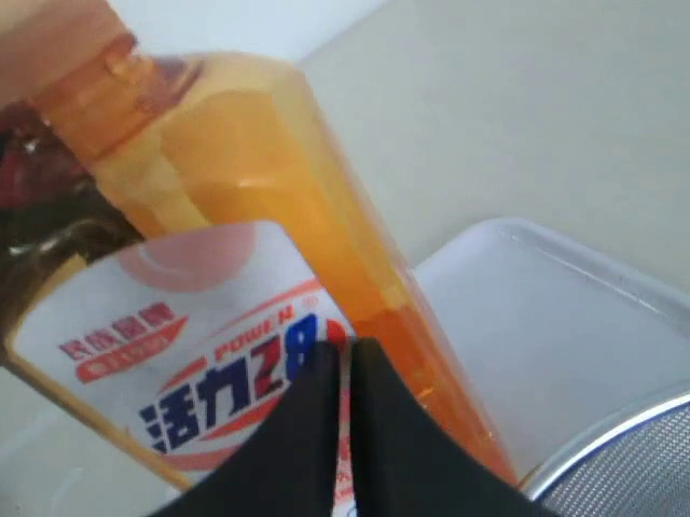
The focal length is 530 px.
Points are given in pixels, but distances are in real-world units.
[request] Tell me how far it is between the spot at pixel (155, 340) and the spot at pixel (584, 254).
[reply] 10.1 inches.
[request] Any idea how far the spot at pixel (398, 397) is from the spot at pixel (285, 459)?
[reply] 1.0 inches.
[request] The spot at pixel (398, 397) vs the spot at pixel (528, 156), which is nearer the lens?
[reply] The spot at pixel (398, 397).
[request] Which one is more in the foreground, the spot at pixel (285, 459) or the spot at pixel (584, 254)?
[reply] The spot at pixel (285, 459).
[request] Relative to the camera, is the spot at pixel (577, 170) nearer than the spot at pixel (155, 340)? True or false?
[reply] False.
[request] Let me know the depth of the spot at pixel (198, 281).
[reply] 4.2 inches.
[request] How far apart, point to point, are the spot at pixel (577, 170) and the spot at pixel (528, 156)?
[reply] 1.7 inches.
